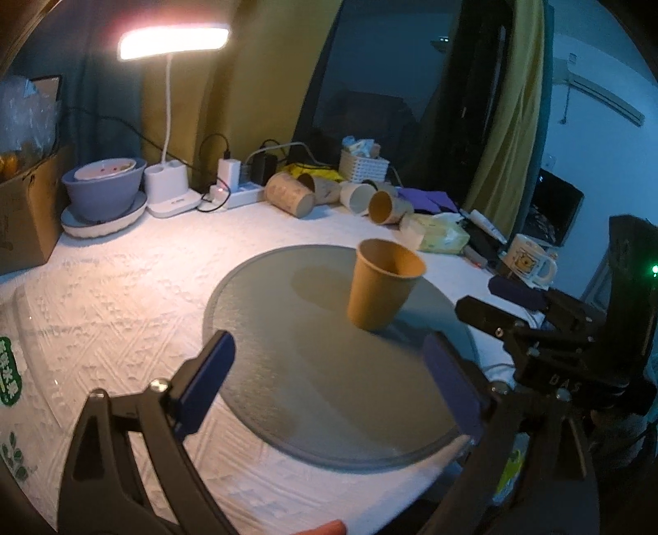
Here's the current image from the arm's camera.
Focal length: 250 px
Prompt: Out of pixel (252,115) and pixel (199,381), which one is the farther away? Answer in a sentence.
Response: The more distant is pixel (252,115).

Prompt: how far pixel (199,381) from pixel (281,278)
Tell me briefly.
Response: Somewhere around 22.2 centimeters.

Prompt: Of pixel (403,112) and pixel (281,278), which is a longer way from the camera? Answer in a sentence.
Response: It's pixel (403,112).

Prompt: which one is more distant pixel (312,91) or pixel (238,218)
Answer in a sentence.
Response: It would be pixel (312,91).

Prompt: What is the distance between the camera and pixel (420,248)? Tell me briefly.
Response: Roughly 44.4 centimeters.

